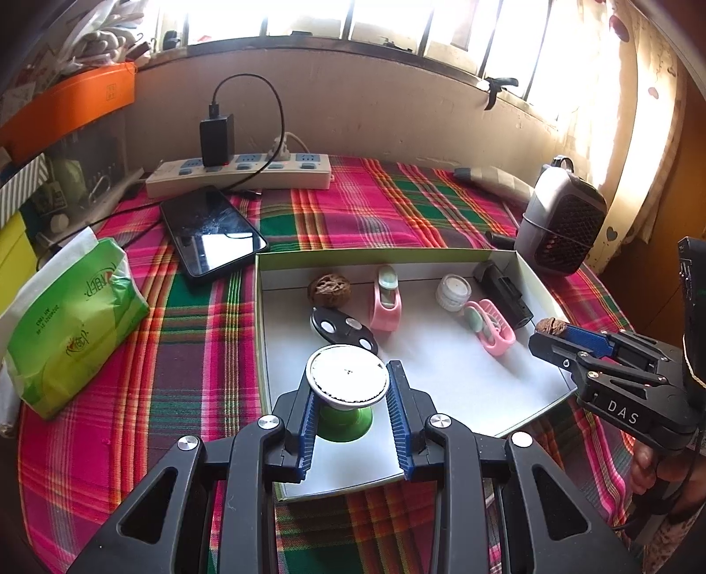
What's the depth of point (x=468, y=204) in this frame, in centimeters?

~38 cm

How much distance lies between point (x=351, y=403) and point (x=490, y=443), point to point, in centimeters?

~5 cm

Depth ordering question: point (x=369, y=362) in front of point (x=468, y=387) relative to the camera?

yep

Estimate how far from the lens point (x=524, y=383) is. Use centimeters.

~18 cm

